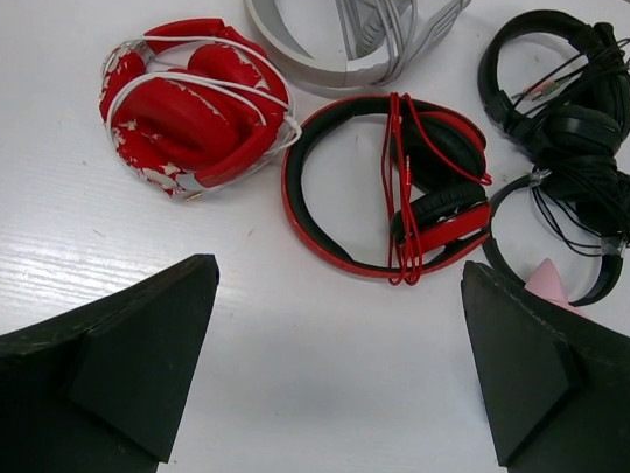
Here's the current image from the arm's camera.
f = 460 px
Sideways, where's the headphones near 203,124 compared to the fingertips? (Unit: millimetres) A rough figure will do.
Answer: left 99
what depth is the headphones near 203,124 at
(Unit: millimetres) A rough figure will do. Number only.
Answer: 313
